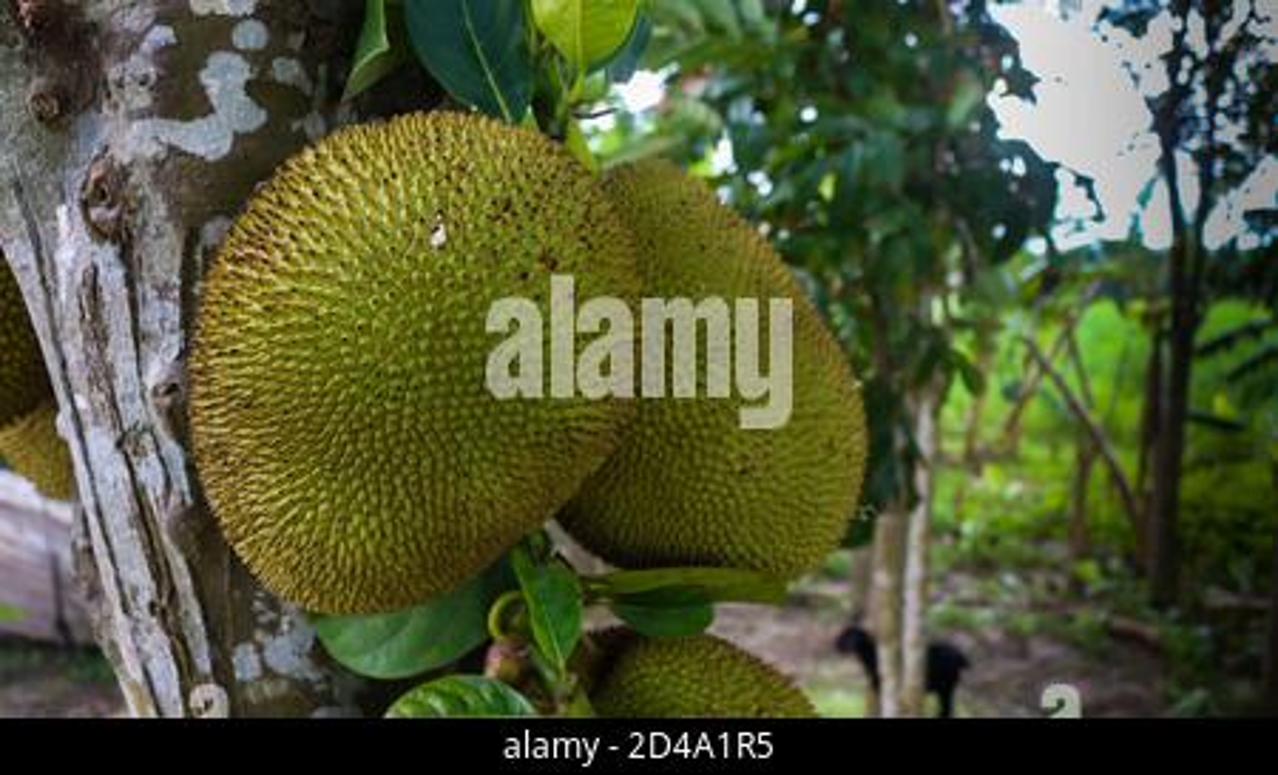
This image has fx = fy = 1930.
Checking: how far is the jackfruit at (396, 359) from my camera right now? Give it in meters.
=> The depth is 1.180 meters.
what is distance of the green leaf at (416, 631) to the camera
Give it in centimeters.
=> It's about 128.7 centimeters away.
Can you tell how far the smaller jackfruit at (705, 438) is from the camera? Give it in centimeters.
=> The camera is 136.1 centimeters from the smaller jackfruit at (705, 438).
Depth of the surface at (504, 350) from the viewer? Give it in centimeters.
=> Somewhere near 119.3 centimeters.
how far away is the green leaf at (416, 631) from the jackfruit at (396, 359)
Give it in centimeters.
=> Close to 21.0 centimeters.
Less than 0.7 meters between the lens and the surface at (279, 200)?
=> No
